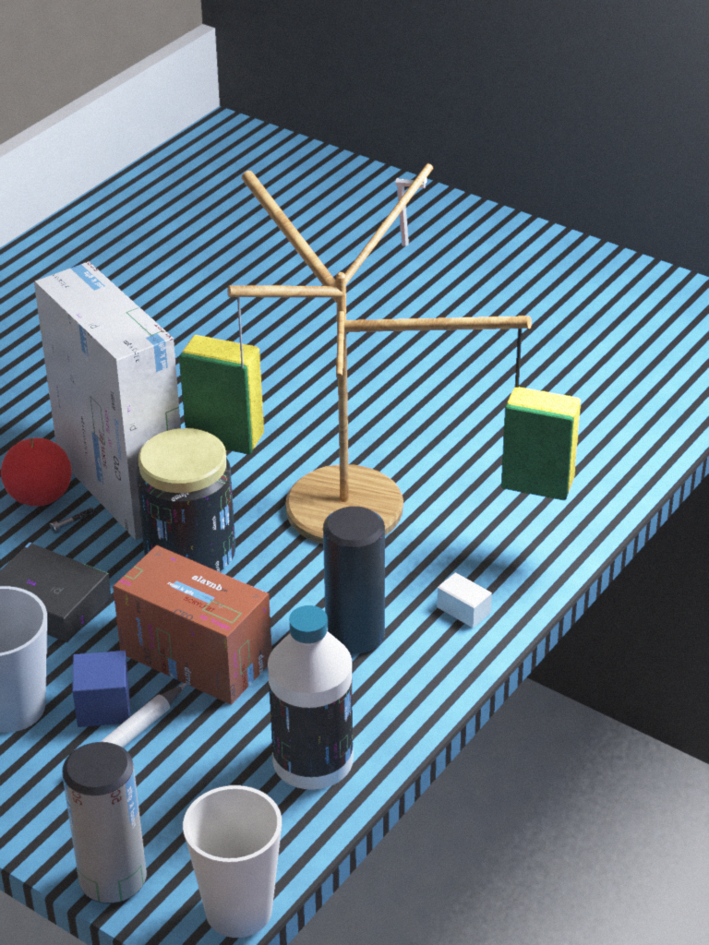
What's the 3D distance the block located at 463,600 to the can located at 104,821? 0.43m
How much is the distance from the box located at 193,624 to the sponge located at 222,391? 0.23m
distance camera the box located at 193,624 1.64m
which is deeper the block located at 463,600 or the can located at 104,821 The block
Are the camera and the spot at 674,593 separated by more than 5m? No
